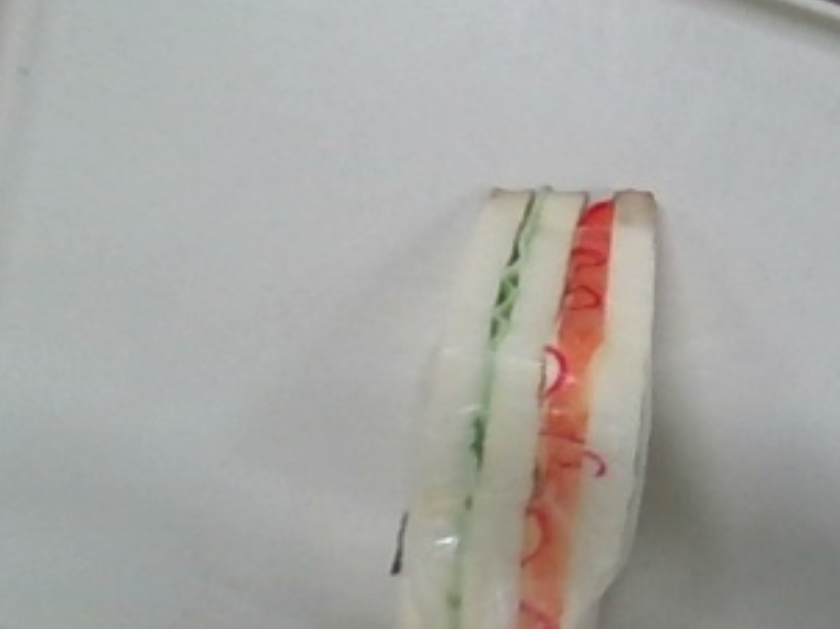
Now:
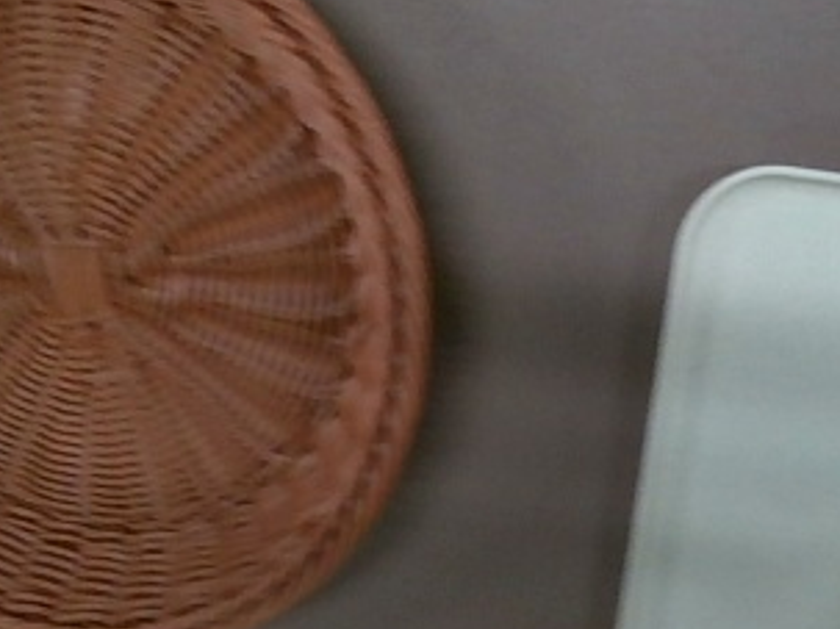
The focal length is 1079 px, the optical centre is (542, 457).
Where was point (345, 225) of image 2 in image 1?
out of view
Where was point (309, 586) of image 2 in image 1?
out of view
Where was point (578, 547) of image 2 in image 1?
out of view
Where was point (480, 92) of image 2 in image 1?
out of view
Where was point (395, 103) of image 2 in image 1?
out of view
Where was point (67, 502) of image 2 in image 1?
out of view
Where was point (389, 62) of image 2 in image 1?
out of view
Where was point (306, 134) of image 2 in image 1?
out of view
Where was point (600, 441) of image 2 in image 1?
out of view
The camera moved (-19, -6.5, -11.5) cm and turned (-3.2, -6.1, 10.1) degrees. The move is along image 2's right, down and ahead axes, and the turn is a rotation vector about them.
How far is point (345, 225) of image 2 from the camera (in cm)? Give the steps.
In image 1: out of view, so can't triangulate
Estimated depth ~ 40.5 cm
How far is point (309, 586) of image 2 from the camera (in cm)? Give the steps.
In image 1: out of view, so can't triangulate
Estimated depth ~ 41.0 cm
